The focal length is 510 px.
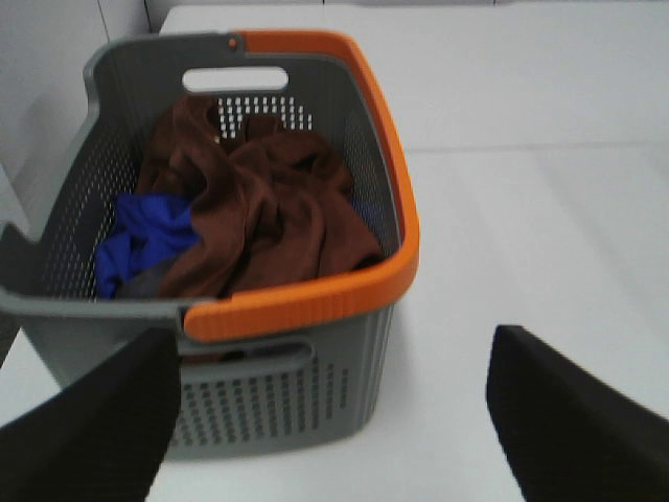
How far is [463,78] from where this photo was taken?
916 mm

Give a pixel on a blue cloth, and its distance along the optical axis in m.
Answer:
(141,241), 0.471 m

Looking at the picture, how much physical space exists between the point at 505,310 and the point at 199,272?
1.007ft

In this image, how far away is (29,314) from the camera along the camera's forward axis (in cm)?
27.4

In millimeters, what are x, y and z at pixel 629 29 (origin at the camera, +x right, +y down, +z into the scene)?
(625, -417, 1096)

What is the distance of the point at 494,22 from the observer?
44.16 inches

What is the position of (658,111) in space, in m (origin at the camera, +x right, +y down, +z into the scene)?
(0.520, -0.187, 0.832)

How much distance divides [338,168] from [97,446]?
0.492 m

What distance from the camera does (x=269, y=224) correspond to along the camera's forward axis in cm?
44.9

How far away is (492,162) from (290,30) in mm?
338

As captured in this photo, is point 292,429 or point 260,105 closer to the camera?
point 292,429

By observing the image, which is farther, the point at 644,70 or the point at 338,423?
the point at 644,70

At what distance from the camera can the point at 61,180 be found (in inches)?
16.32

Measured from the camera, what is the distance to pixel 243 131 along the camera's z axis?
1.947 feet

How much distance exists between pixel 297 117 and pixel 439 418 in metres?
0.361

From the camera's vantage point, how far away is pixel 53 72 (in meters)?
0.604

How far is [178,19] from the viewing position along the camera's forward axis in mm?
1097

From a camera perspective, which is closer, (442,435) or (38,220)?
(38,220)

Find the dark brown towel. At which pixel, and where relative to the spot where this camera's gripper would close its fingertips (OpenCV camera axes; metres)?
(267, 214), offset (-0.057, -0.043, 0.327)
